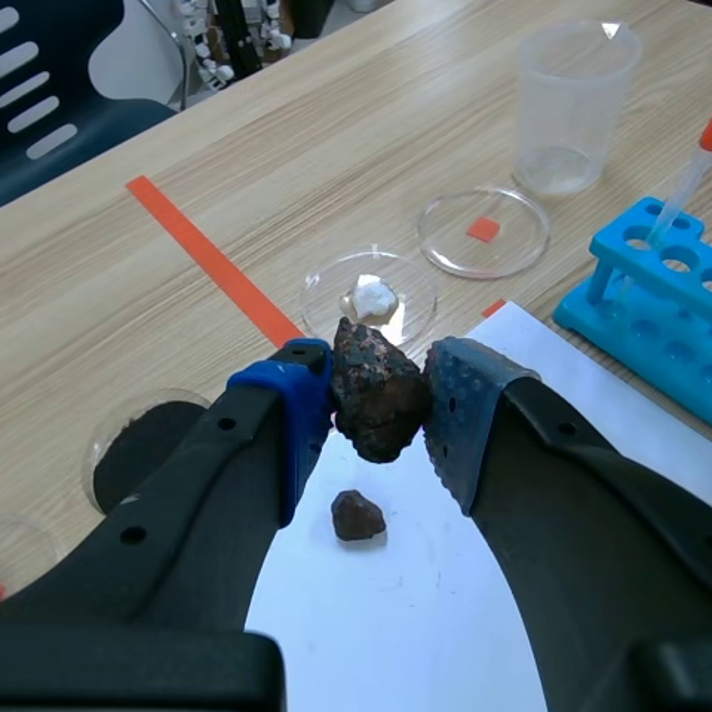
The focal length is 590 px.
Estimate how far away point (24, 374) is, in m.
0.405
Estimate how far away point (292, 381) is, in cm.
11.8
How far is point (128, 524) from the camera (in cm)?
7.8
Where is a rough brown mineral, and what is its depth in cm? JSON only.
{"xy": [377, 392], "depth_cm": 13.6}
